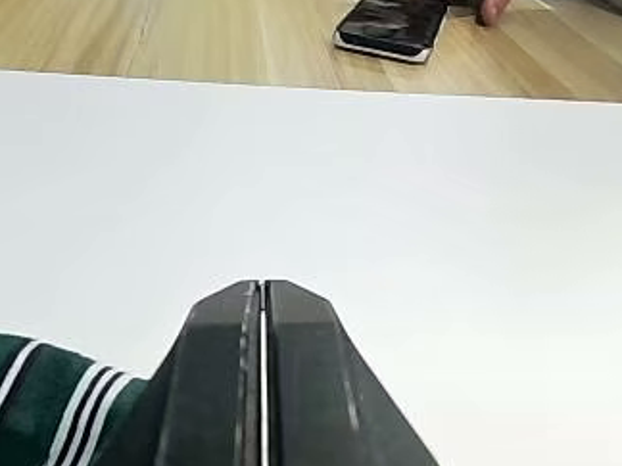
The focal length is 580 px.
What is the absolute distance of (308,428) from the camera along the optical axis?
0.061 m

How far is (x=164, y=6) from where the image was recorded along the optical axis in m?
0.469

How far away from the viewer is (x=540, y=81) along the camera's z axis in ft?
1.576

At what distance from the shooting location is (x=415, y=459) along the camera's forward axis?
0.062 meters

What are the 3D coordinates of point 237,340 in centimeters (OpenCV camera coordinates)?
(-0.9, 1.4, 7.3)

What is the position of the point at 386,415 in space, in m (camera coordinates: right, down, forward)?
(0.008, 0.020, 0.065)

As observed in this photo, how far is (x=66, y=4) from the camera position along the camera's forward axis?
43.6 cm

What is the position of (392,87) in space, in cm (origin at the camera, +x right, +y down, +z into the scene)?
(5.4, -9.9, 41.9)

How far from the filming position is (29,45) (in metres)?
0.372

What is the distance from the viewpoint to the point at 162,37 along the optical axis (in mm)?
422

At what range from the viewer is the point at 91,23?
0.418 metres

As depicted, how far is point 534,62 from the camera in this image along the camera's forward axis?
51.3cm
